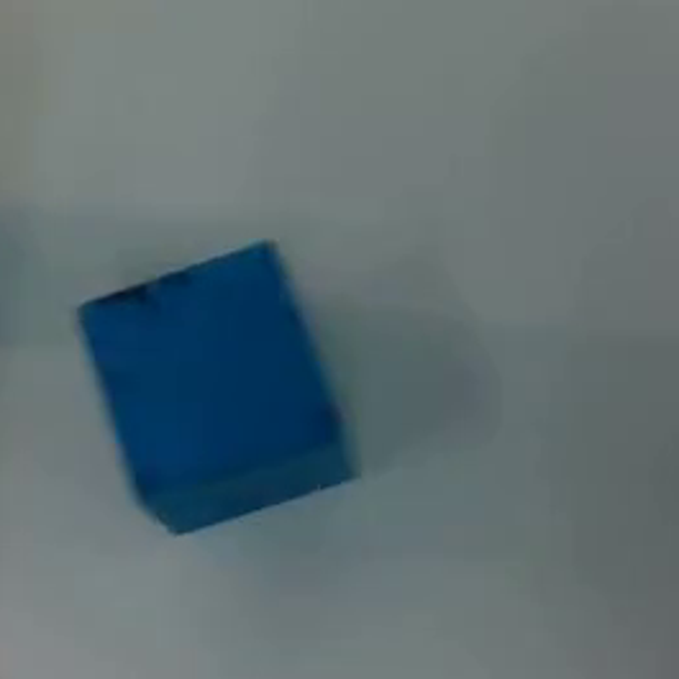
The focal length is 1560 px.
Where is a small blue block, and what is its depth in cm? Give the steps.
Pixel: (201, 349)
Opposite edges: (112, 426), (316, 356)
Apparent size = √((316 - 112)² + (426 - 356)²) = 216 px
Physical size ≈ 4.9 cm
Depth = focal length × physical size / apparent size = 1560 × 4.9 / 216 = 35.4 cm
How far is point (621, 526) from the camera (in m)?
0.379
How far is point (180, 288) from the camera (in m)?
0.359
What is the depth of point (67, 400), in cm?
40.9
